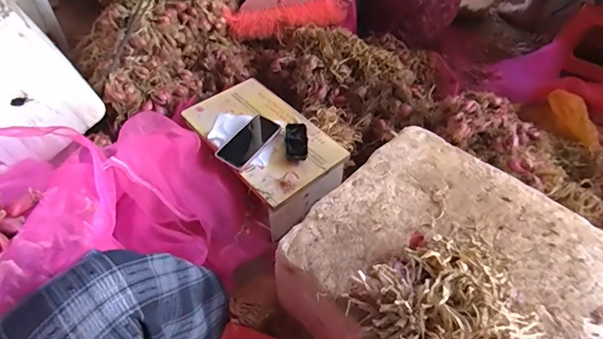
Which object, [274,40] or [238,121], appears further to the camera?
[274,40]

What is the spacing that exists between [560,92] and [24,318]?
132.8 cm

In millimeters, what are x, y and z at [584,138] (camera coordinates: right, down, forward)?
(765, -85, 1029)

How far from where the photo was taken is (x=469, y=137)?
871mm

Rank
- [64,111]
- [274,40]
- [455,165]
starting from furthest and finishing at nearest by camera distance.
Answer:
1. [274,40]
2. [64,111]
3. [455,165]

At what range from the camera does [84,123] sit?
899 millimetres

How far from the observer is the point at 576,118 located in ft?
3.468

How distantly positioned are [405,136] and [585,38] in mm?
1002

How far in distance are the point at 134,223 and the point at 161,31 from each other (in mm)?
602

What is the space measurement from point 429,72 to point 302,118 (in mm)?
548

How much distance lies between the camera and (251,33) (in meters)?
1.259

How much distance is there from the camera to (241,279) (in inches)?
31.27

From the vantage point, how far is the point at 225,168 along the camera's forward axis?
2.851 ft

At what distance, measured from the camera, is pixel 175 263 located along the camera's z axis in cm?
46.9

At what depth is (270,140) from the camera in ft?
2.947

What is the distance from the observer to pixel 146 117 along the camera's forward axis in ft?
2.770

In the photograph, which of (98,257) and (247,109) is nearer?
(98,257)

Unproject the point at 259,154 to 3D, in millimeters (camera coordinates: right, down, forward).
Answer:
(-96, -35, 870)

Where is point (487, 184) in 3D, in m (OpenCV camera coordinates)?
(0.322, 0.026, 0.659)

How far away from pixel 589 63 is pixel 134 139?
4.899 feet

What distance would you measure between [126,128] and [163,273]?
1.581 feet

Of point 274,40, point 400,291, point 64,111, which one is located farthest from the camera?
point 274,40

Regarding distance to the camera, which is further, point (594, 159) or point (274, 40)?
point (274, 40)
